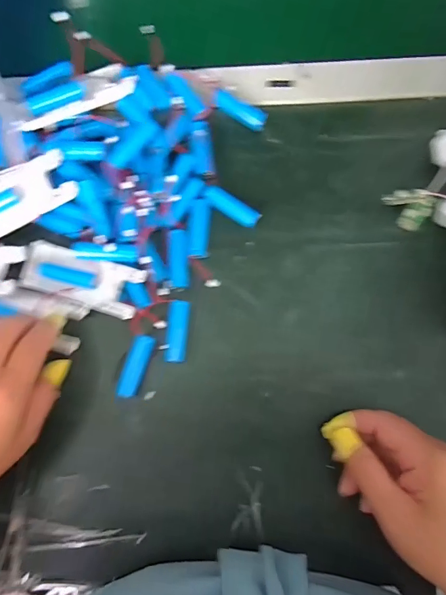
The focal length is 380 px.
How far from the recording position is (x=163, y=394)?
327mm

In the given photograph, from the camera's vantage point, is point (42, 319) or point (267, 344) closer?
point (42, 319)

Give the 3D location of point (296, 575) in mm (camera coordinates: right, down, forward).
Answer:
(48, 181, 248)

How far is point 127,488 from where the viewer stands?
1.004 feet

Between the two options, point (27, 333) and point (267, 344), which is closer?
point (27, 333)

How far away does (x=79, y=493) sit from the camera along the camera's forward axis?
305 millimetres

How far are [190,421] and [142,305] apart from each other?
105 millimetres

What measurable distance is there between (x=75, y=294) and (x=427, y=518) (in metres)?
0.299

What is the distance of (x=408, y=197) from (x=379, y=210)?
0.027 meters

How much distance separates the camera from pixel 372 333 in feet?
1.074

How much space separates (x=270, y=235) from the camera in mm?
339

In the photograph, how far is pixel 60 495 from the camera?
0.997 feet

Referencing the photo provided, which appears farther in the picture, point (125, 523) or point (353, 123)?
point (353, 123)

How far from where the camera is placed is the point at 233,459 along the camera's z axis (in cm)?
31.0

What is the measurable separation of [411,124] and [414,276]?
0.133 meters

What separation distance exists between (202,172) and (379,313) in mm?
197

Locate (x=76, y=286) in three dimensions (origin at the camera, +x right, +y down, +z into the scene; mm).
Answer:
(-121, -9, 318)

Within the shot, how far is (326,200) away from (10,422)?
30.1 cm

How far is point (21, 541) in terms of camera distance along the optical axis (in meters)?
0.294

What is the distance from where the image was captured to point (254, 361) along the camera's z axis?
32.5 centimetres

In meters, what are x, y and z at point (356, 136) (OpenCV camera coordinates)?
(0.120, -0.144, 0.347)
